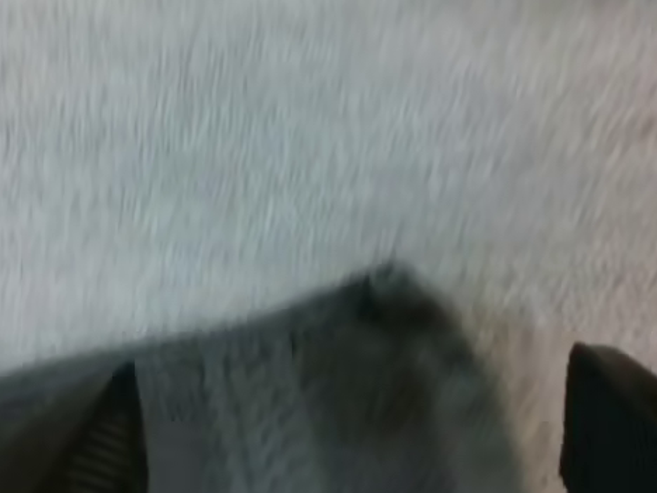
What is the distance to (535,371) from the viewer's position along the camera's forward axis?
196mm

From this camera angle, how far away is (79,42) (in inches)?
9.63

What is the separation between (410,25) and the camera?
0.220 metres

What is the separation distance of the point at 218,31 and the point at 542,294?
111mm

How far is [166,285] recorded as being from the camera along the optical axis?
0.732ft

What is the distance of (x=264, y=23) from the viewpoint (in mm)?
230

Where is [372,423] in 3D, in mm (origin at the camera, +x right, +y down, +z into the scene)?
(10, 42, 202)

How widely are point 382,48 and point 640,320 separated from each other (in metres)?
0.091

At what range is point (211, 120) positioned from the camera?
0.229 meters

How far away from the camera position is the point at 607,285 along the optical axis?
0.196 metres

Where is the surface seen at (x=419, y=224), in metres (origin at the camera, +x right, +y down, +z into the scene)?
(0.022, -0.006, 0.210)

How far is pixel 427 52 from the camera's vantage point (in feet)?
0.713

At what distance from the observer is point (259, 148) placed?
8.82 inches

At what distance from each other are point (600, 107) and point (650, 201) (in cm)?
2.5

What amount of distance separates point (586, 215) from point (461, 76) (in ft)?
0.151

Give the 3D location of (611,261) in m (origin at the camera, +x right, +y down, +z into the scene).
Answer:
(0.064, 0.003, 0.197)

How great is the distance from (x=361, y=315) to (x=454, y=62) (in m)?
0.067

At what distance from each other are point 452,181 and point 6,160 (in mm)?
128
